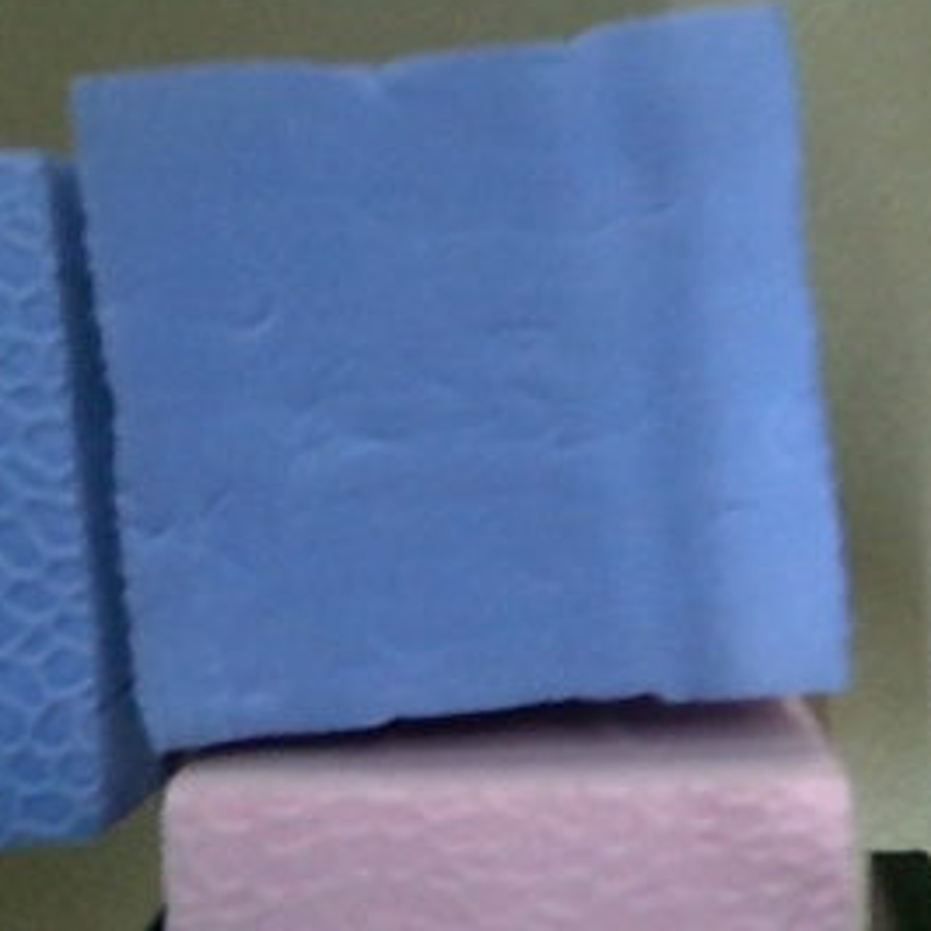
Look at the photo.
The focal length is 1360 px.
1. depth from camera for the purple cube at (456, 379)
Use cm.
11.6 cm.
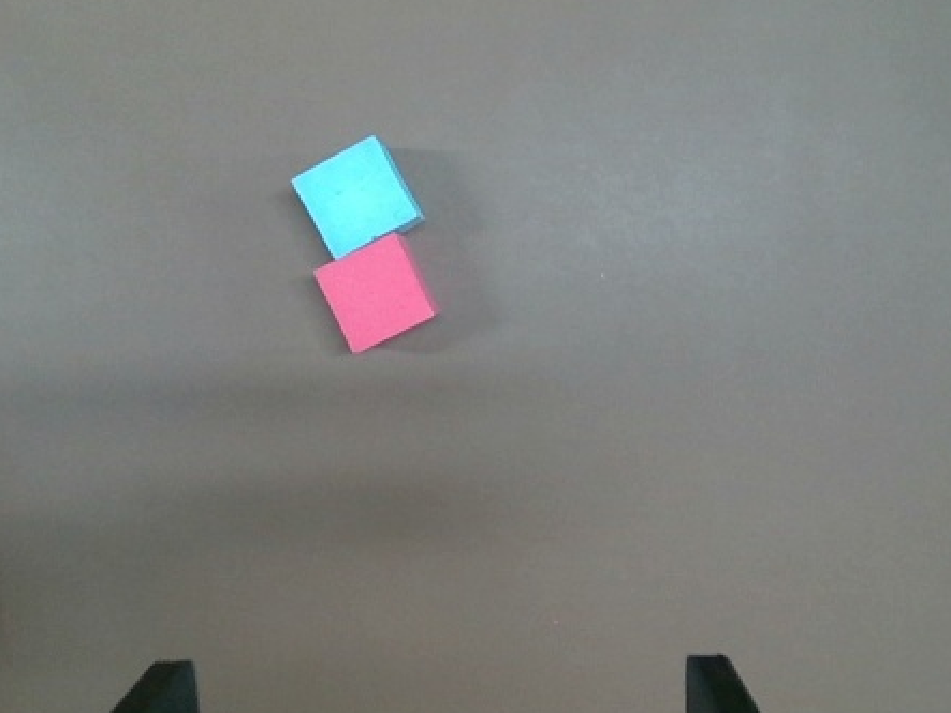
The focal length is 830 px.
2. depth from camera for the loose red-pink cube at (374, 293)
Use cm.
53.5 cm.
